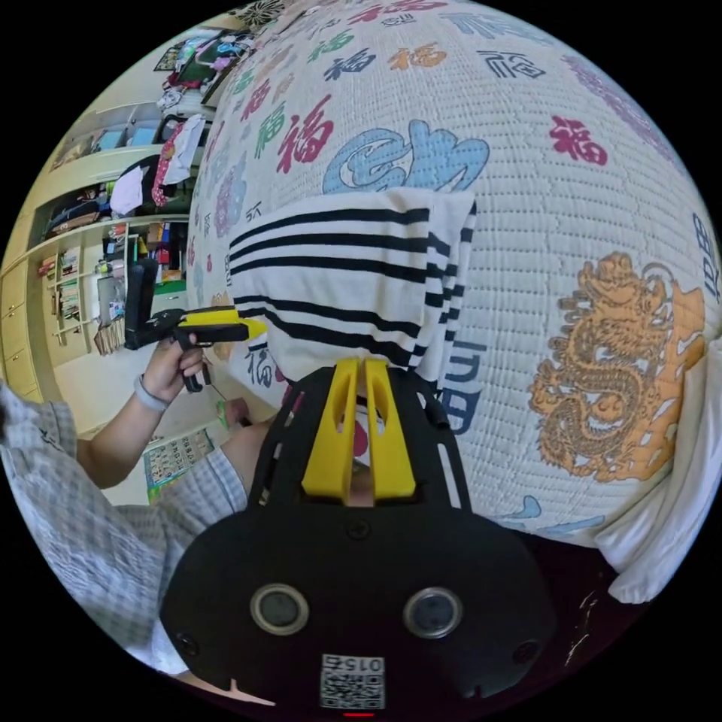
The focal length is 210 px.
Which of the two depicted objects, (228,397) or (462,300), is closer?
(462,300)

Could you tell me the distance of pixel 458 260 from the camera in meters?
0.099

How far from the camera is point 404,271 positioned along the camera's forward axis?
101 millimetres

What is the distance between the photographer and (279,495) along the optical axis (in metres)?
0.055

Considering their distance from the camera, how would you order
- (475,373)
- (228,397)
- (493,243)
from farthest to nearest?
(228,397)
(475,373)
(493,243)

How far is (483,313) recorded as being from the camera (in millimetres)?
104

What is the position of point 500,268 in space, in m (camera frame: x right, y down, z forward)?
(0.073, -0.051, 0.091)

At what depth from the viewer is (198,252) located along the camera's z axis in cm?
38.5

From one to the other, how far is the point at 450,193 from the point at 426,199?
1.8cm

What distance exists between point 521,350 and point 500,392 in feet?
0.092

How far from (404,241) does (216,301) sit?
1.312 ft

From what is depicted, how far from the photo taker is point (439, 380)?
13.1 cm

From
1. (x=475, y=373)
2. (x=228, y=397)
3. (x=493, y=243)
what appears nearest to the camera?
(x=493, y=243)

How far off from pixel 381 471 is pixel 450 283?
97 millimetres

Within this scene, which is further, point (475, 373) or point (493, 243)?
point (475, 373)

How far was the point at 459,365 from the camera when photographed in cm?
12.2

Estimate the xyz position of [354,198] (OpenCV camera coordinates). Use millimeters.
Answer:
(-5, -99, 104)

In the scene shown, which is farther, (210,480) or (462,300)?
(210,480)

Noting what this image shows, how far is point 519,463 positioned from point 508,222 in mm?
142

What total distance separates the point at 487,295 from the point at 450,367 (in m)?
0.049

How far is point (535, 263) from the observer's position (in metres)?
0.079

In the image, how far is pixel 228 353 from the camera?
342 mm

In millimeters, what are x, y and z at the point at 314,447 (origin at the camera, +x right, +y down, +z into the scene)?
(-17, 29, 71)
